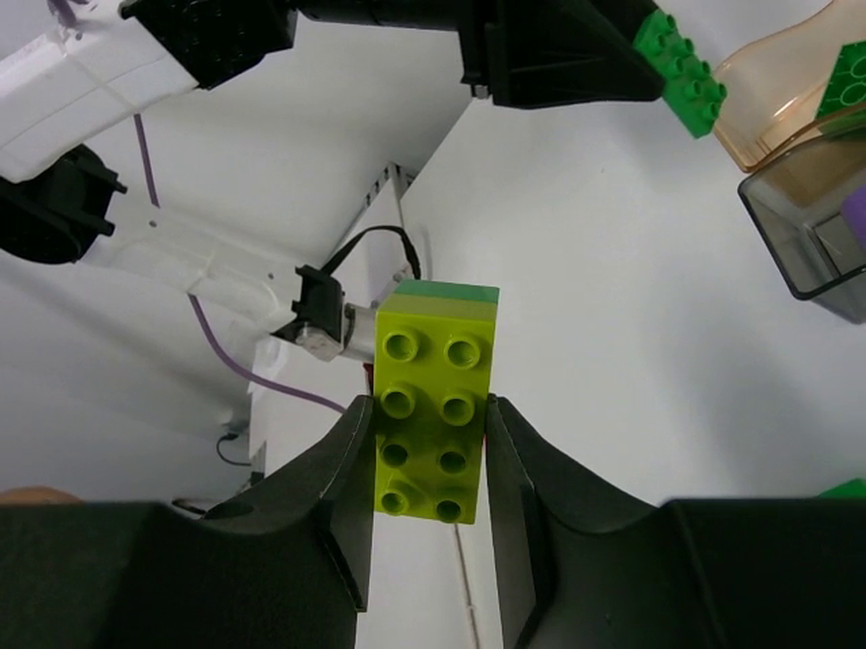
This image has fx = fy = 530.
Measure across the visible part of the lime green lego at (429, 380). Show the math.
Real size: about 6.6 cm
Edge pixels: (416, 515), (439, 283)
Size in the image = sqrt((439 - 416)^2 + (515 - 283)^2) = 233 px
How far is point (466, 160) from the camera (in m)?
0.680
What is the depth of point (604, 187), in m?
0.466
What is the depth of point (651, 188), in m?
0.422
